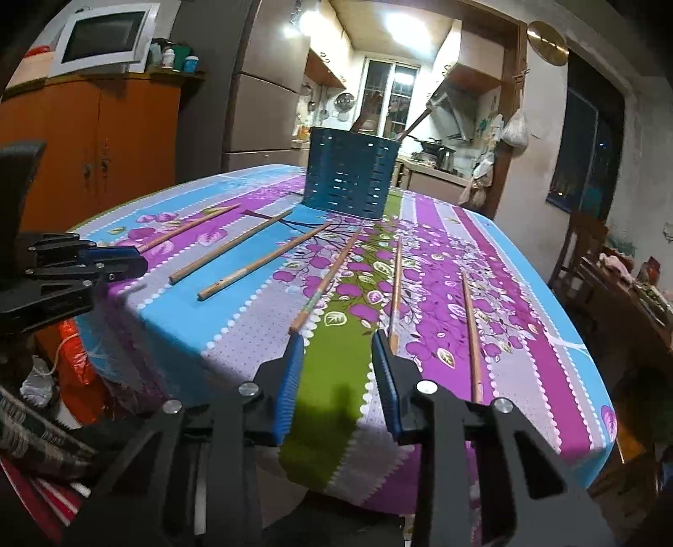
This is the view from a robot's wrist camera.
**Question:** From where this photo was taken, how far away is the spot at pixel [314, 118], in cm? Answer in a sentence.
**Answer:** The spot at pixel [314, 118] lies at roughly 304.0 cm from the camera.

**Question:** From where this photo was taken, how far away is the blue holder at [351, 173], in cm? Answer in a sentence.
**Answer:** The blue holder at [351, 173] lies at roughly 39.4 cm from the camera.

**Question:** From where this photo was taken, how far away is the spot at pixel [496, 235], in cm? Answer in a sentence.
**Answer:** The spot at pixel [496, 235] lies at roughly 55.0 cm from the camera.

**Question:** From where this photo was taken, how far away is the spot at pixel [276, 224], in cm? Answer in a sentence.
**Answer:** The spot at pixel [276, 224] lies at roughly 34.8 cm from the camera.

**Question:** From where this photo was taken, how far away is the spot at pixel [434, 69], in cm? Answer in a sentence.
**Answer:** The spot at pixel [434, 69] lies at roughly 225.7 cm from the camera.

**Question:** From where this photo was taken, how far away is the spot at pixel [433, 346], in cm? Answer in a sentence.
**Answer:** The spot at pixel [433, 346] lies at roughly 18.8 cm from the camera.

